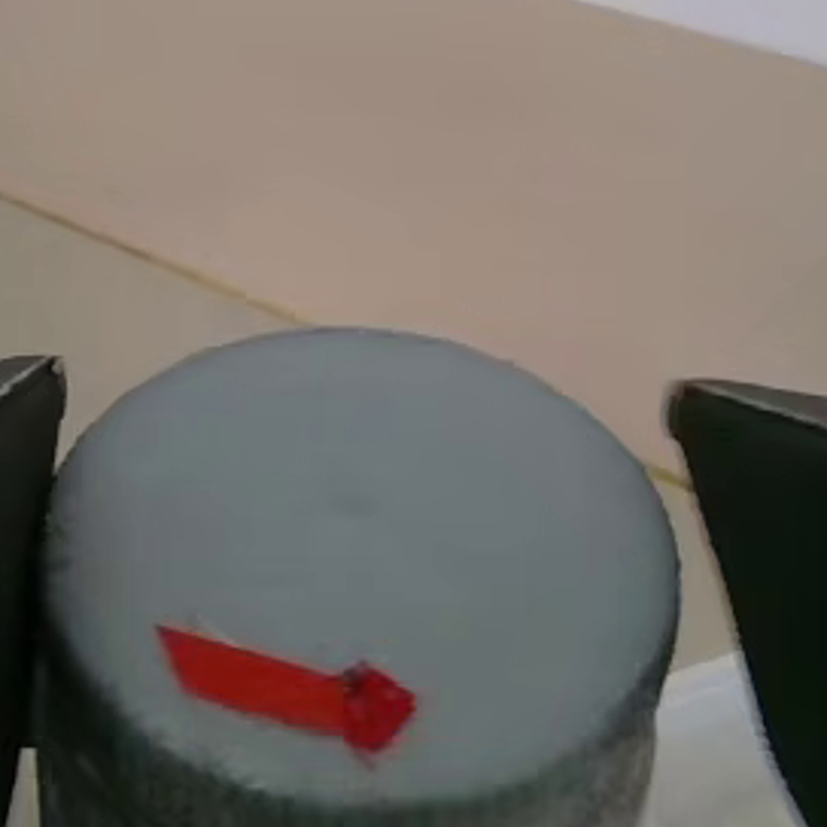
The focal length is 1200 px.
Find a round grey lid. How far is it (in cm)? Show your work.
Pixel: (357, 481)
Endpoints: (44, 586), (657, 699)
Size in pixels = sqrt((657 - 44)**2 + (699 - 586)**2) = 623 px
True size ~ 4.1 cm
Depth = focal length * true size / size in pixels = 1200 * 4.1 / 623 = 7.9 cm
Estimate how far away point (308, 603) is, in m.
0.08
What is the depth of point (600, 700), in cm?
7.4
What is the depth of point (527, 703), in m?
0.07
